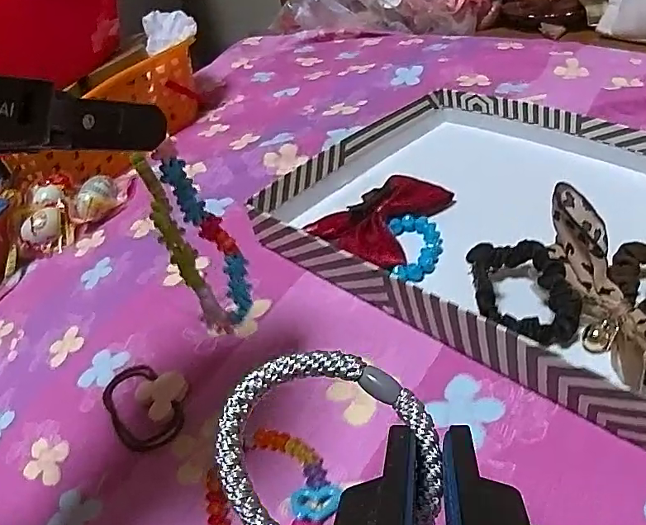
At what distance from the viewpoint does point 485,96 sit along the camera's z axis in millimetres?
417

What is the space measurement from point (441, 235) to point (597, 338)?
136 millimetres

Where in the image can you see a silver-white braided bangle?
(239, 428)

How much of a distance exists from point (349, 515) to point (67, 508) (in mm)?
238

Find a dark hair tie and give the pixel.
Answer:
(145, 403)

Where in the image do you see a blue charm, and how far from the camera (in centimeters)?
(303,497), 21.0 centimeters

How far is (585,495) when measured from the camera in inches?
6.80

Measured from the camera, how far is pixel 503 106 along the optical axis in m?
0.41

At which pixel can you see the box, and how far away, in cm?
[494,338], 21.7 cm

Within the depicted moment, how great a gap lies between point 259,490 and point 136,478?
0.253 ft

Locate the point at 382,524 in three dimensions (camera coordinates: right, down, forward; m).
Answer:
(0.009, 0.045, 0.078)

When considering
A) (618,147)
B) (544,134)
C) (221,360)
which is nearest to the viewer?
(221,360)

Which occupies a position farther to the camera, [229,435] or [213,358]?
[213,358]

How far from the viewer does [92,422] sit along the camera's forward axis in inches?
11.39

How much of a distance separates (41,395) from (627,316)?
0.38 meters

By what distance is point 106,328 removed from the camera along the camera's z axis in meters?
0.36

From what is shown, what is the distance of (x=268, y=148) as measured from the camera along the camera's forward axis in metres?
0.53

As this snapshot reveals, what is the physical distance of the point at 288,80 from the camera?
2.345 ft

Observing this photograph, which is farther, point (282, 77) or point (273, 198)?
point (282, 77)

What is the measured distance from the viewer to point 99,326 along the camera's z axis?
1.210ft

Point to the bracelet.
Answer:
(201, 243)

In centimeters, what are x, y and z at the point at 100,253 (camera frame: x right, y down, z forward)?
(-21.8, -1.2, 46.5)
